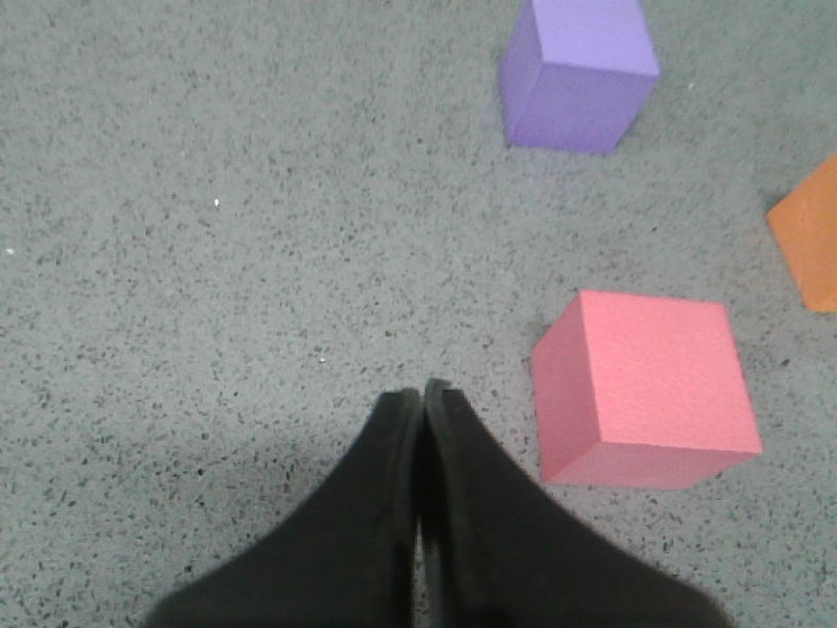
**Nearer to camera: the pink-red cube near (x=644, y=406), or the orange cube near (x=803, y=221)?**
the pink-red cube

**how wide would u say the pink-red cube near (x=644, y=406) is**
around 0.082 m

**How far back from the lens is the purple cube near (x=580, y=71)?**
around 0.312 m

